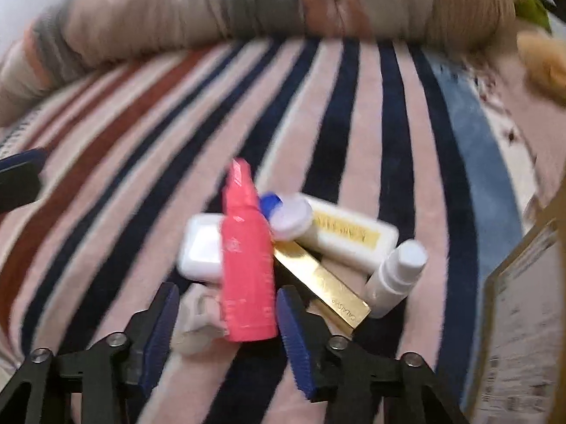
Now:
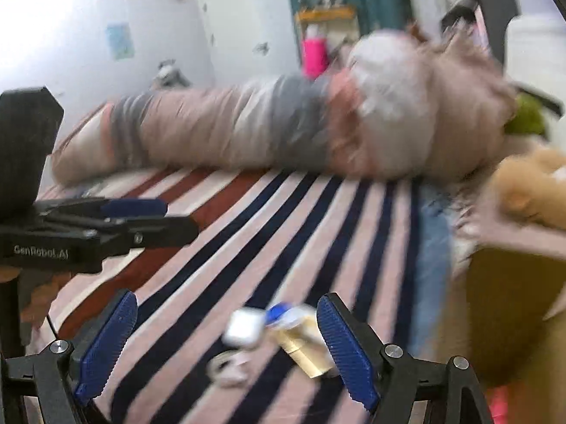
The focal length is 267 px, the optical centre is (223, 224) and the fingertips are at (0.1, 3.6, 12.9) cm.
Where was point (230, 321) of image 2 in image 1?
[185, 238]
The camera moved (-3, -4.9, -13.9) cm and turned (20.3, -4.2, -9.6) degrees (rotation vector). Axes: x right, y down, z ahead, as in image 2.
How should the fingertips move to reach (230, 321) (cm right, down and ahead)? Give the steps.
In image 1: (185, 238)
Lens distortion: small
With the camera's turn undone = (185, 238) rotated by (-20.3, 4.2, 9.6) degrees = (192, 332)
Parallax in x = 192 - 230 = -38 px
Pixels from centre = 192 - 223 = -31 px
Depth = (focal length · move right - pixels from centre · move ahead) / parallax = (267 · (-3) - (-31) · (-13.9)) / (-38) = (-801 - 430.9) / (-38) = -1231.9 / (-38) = 32.4 cm
Right of the camera ≈ 0.9 cm
Down from the camera ≈ 12.4 cm
Offset = (right, down, depth) - fingertips = (0.9, 12.4, 32.4) - (0.1, 3.6, 12.9) = (0.8, 8.8, 19.5) cm
Between the fingers? no
